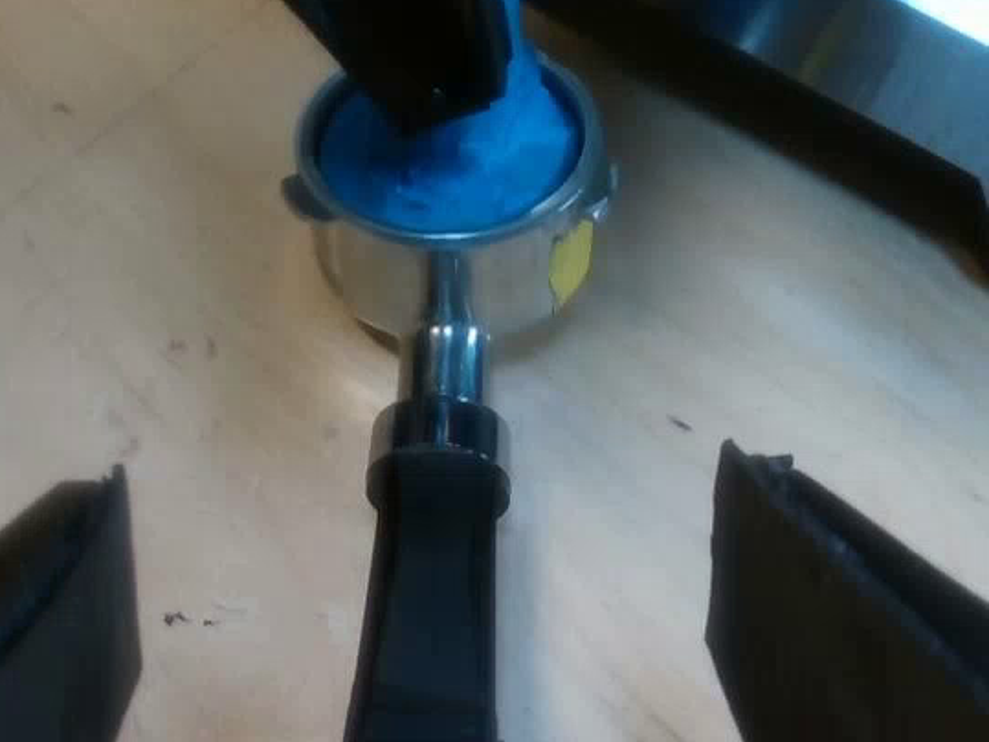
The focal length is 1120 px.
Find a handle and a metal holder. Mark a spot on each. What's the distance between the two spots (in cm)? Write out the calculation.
Handle: at (424, 687), depth: about 17.7 cm
Metal holder: at (444, 292), depth: about 21.3 cm
Offset in the image plane: about 6.3 cm
Depth offset = 21.3 - 17.7 = 3.6 cm
Total distance = sqrt(offset in the image plane^2 + depth offset^2) = sqrt(6.3^2 + 3.6^2) = 7.3 cm
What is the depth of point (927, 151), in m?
0.241
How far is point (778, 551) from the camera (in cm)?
10.1
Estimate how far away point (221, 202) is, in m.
0.259
